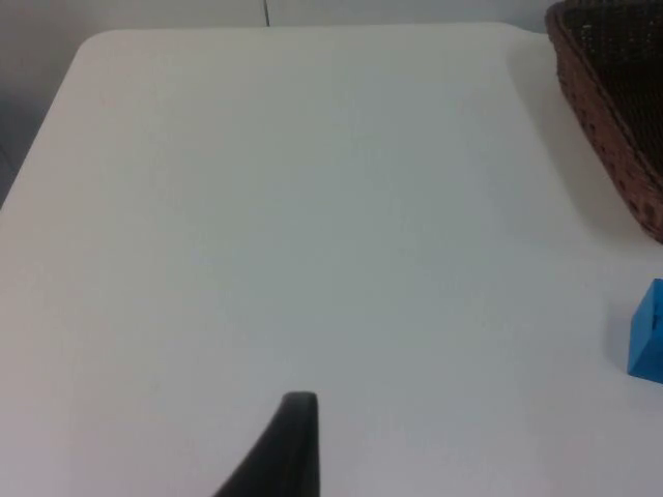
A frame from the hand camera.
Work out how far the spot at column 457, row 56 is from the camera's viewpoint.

The camera sees the spot at column 457, row 56 at a depth of 0.700 meters.

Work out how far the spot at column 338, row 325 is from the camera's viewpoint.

The camera sees the spot at column 338, row 325 at a depth of 0.478 meters.

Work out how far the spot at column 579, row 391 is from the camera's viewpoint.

The camera sees the spot at column 579, row 391 at a depth of 0.438 meters.

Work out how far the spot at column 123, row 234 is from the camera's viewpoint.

The camera sees the spot at column 123, row 234 at a depth of 0.543 meters.

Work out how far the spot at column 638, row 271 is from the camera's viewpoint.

The camera sees the spot at column 638, row 271 at a depth of 0.502 meters.

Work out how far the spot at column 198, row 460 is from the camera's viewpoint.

The camera sees the spot at column 198, row 460 at a depth of 0.414 meters.

